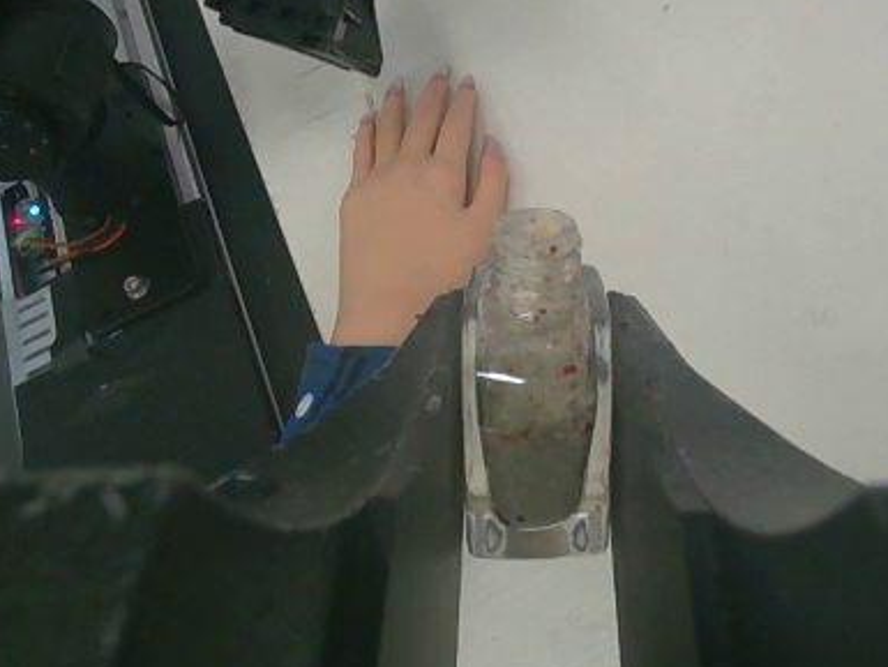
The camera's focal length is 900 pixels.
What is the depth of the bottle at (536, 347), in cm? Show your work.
Actual size ≈ 4.8 cm
Endpoints: (536, 211), (536, 557)
Size in the image = 557 - 211 = 346 px
Distance = focal length * actual size / size in the image = 900 * 4.8 / 346 = 12.5 cm
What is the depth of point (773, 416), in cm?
42.5
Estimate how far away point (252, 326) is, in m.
0.499
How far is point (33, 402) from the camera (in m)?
0.483
